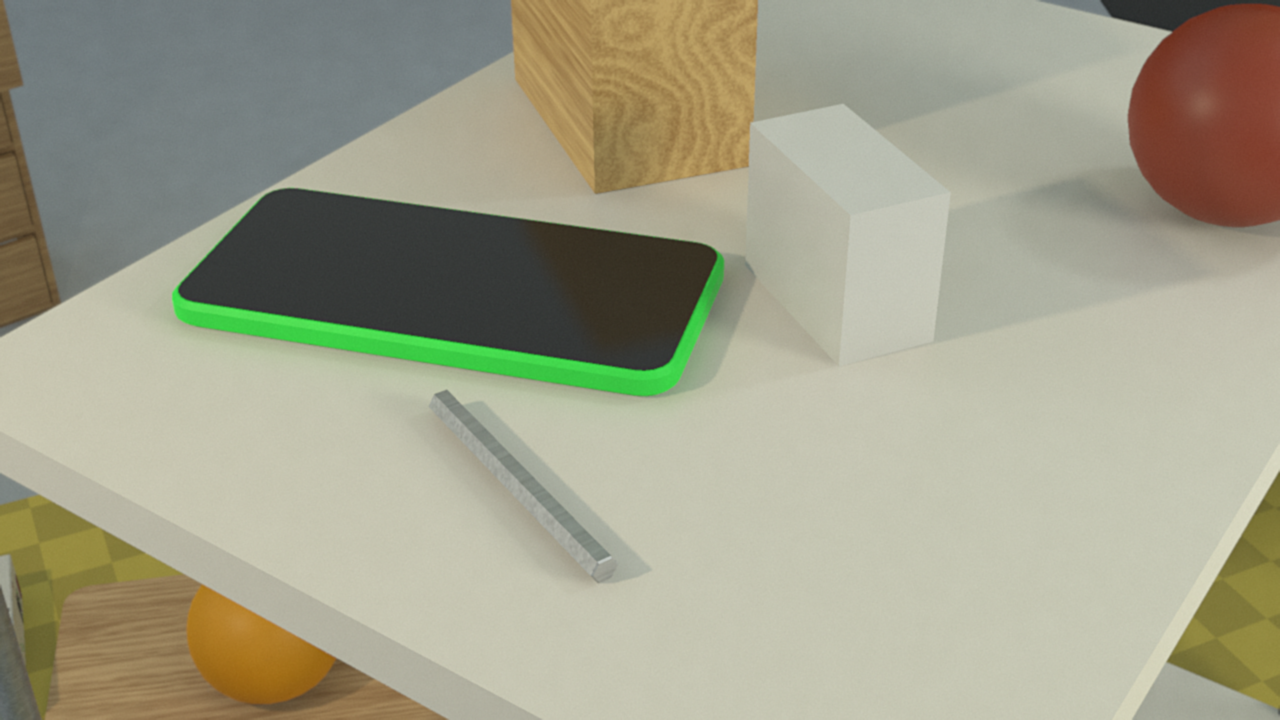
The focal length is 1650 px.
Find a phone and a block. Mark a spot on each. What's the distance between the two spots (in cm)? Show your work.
Phone: pixel (458, 289), depth ≈ 46.5 cm
Block: pixel (845, 232), depth ≈ 42.5 cm
Gap across the image ≈ 10.5 cm
Depth gap = 46.5 − 42.5 = 4.0 cm
Distance = √(gap across the image² + depth gap²) = √(10.5² + 4.0²) = 11.2 cm
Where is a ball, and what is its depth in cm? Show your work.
Pixel: (1213, 116)
Opposite edges: (1204, 13), (1204, 221)
Apparent span = 221 − 13 = 208 px
Real span ≈ 6.1 cm
Depth = focal length × real span / apparent span = 1650 × 6.1 / 208 = 48.4 cm
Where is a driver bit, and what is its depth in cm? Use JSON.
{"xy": [524, 487], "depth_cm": 39.5}
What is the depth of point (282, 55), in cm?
296.4
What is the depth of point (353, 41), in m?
3.013
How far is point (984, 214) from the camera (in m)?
0.515
